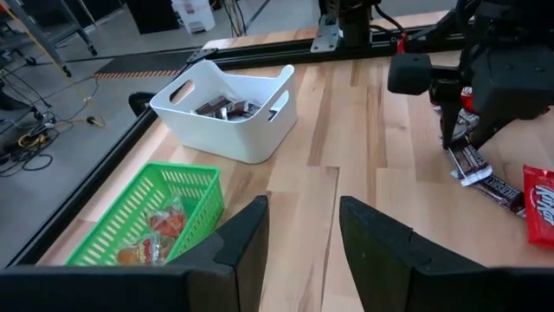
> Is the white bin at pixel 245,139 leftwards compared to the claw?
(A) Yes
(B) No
A
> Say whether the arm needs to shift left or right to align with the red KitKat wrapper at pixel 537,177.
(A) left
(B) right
B
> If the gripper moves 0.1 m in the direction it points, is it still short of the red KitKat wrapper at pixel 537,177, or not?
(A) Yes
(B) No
A
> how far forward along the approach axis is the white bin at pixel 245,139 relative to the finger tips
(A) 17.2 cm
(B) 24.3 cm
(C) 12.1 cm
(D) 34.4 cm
B
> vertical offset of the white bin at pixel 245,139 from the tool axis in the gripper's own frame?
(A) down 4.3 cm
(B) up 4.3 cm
A
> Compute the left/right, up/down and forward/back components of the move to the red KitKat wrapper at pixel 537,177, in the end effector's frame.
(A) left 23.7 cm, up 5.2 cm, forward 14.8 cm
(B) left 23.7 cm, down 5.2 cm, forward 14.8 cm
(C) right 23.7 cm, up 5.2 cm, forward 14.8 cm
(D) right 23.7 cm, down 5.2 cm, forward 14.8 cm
D
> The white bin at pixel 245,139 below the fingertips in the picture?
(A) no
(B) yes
A
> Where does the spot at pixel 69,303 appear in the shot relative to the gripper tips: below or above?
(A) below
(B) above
A
